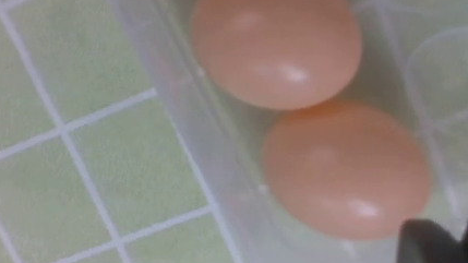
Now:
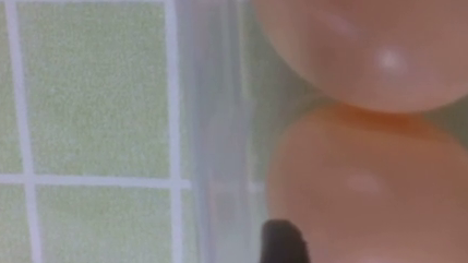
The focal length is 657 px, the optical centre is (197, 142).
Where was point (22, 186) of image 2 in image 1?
[115, 248]
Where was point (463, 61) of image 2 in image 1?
[341, 60]
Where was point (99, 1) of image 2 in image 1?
[119, 109]
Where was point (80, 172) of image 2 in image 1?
[149, 224]
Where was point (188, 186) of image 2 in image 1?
[219, 206]
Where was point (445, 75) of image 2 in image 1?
[335, 72]
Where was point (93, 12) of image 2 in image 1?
[117, 118]
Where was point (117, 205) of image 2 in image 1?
[181, 237]
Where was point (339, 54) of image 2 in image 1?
[270, 84]
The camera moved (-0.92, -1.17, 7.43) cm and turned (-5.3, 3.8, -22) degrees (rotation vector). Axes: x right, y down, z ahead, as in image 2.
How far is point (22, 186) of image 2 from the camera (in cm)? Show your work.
Match in image 1: (115, 248)
Lens distortion: small
With the camera's turn undone = (115, 248) rotated by (5.3, -3.8, 22) degrees = (50, 142)
Parallax in y = 142 − 186 = -44 px
Pixels from centre = 142 − 142 = 0 px
Depth = (focal length × move down − pixels from centre × move ahead) ÷ parallax = (657 × (-1.17) − 0 × 7.43) ÷ (-44) = (-768.69 − 0) ÷ (-44) = -768.69 ÷ (-44) = 17.5 cm
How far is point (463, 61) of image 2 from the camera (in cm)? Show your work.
Match in image 1: (341, 60)
Lens distortion: small
With the camera's turn undone = (341, 60) rotated by (5.3, -3.8, 22) degrees = (330, 52)
Parallax in x = 330 − 463 = -133 px
Pixels from centre = 330 − 197 = 133 px
Depth = (focal length × move right − pixels from centre × move ahead) ÷ parallax = (657 × (-0.92) − 133 × 7.43) ÷ (-133) = (-604.44 − 988.19) ÷ (-133) = -1592.63 ÷ (-133) = 12.0 cm
